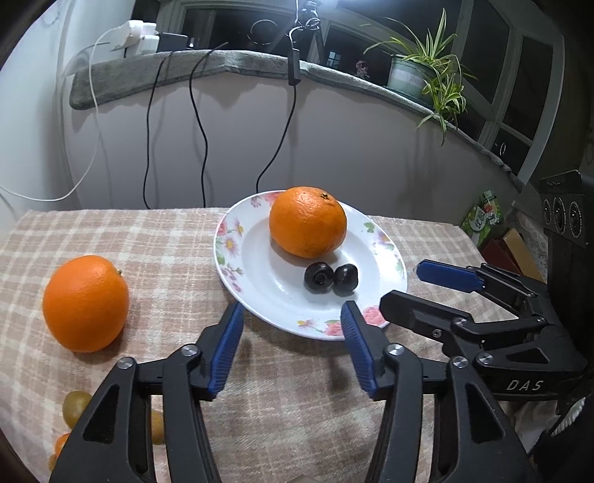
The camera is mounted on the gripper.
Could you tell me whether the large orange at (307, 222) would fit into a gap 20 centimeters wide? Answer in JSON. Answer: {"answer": true}
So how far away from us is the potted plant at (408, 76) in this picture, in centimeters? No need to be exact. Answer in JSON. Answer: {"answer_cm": 37}
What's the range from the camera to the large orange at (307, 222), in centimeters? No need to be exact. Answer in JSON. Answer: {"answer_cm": 19}
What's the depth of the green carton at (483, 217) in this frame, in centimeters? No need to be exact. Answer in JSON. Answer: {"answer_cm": 59}
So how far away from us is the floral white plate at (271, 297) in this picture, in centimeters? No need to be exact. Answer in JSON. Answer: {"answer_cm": 17}
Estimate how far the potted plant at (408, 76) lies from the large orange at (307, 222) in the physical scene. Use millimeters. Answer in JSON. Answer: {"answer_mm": 494}
